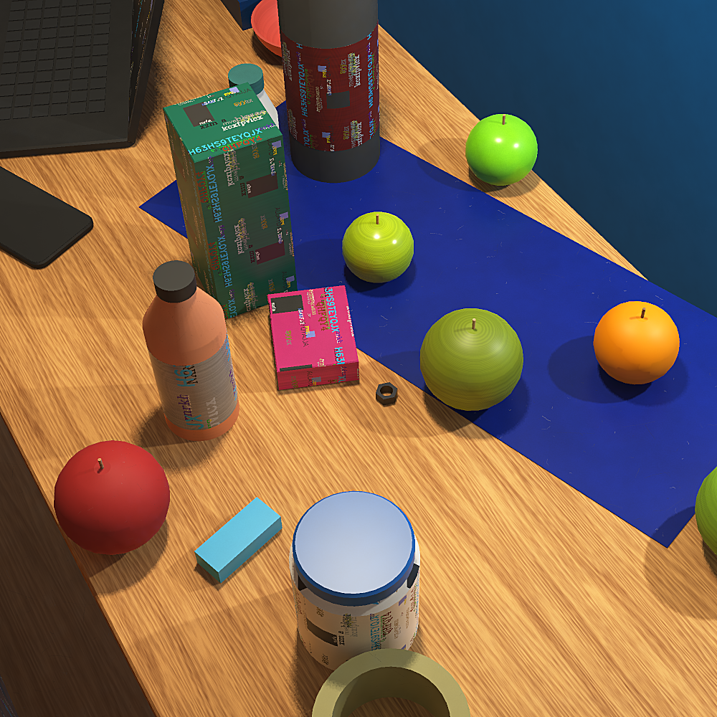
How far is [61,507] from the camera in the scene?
0.857 metres

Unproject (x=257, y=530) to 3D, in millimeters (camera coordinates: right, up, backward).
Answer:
(-75, -128, -889)

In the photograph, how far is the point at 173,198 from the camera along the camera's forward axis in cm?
114.4

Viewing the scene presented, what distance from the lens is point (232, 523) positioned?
89.4 cm

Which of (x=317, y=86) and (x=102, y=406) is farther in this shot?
(x=317, y=86)

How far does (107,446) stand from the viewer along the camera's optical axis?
0.872 meters

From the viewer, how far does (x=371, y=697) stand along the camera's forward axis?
816mm

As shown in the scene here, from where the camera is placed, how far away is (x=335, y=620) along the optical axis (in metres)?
0.768

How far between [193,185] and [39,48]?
451mm

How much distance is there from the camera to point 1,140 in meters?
1.189

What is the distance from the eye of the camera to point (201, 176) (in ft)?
3.003

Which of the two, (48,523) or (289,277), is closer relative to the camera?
(289,277)

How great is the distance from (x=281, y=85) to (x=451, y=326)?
0.438m

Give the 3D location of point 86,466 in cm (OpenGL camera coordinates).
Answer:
(-19.5, -7.7, -85.7)

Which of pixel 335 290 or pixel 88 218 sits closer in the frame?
pixel 335 290

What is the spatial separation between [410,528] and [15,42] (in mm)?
794

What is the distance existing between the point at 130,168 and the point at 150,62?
0.363 ft
